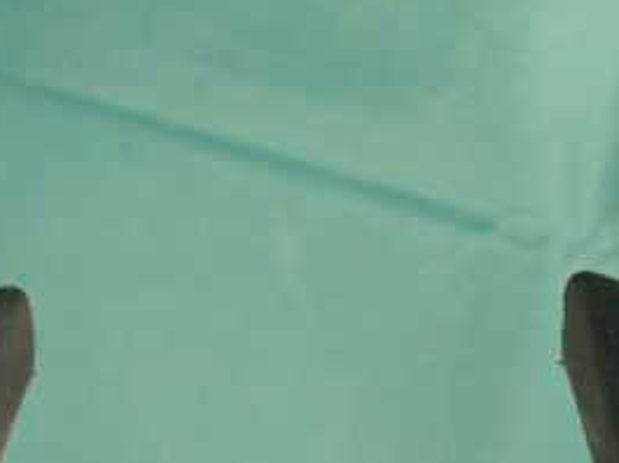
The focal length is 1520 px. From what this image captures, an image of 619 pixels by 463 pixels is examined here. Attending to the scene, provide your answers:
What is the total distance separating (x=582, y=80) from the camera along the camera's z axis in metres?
0.368

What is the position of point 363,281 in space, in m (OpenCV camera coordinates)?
(0.013, 0.013, 0.381)

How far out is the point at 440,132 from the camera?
372 millimetres

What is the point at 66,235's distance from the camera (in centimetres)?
38.2

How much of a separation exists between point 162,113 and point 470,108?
2.98 inches

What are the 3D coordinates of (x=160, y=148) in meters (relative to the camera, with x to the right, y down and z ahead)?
(-0.037, -0.021, 0.376)

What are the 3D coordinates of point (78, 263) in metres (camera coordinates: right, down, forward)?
(-0.058, 0.008, 0.383)

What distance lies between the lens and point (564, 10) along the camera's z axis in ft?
1.199

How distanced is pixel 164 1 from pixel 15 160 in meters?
0.055

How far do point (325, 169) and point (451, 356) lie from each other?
57 millimetres

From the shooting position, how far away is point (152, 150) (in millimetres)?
377

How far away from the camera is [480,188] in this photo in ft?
1.230

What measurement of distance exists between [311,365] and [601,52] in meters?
0.106

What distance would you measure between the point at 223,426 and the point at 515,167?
0.100 meters

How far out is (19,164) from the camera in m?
0.379

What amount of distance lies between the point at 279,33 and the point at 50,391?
109 millimetres

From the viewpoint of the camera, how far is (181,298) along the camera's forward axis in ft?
1.259

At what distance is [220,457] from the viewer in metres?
0.392
